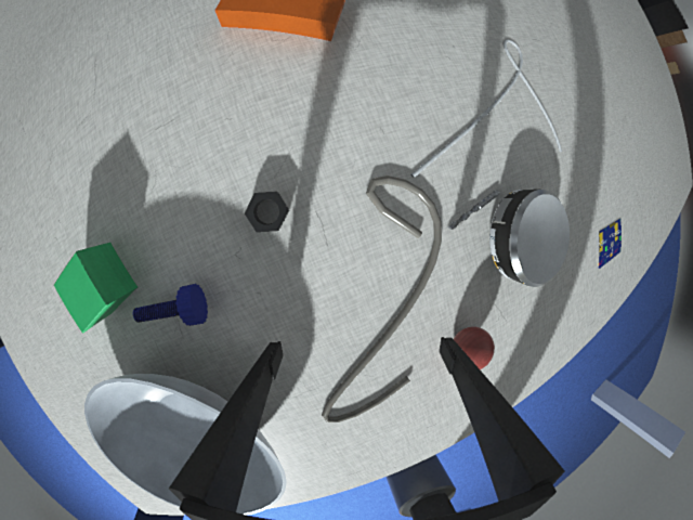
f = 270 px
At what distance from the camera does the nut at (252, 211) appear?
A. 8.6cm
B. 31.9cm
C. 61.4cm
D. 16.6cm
D
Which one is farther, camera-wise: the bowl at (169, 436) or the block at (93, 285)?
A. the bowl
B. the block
A
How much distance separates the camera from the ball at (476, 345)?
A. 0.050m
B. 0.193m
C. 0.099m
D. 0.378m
B
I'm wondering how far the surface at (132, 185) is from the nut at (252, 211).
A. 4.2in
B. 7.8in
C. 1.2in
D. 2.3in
A
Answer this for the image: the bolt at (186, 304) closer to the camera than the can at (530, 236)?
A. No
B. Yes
B
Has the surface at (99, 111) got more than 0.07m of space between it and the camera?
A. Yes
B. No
A
